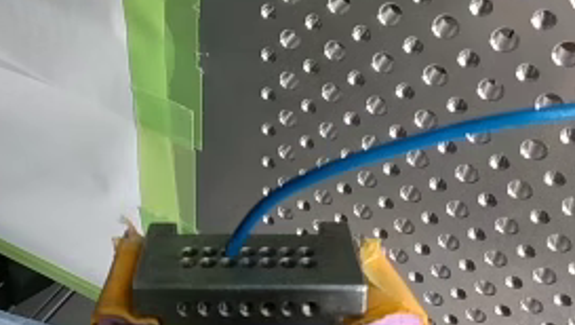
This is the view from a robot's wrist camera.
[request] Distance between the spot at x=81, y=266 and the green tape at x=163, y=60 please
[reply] 245 millimetres
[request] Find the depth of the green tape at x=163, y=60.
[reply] 305 millimetres
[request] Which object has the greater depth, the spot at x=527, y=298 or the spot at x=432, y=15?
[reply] the spot at x=527, y=298
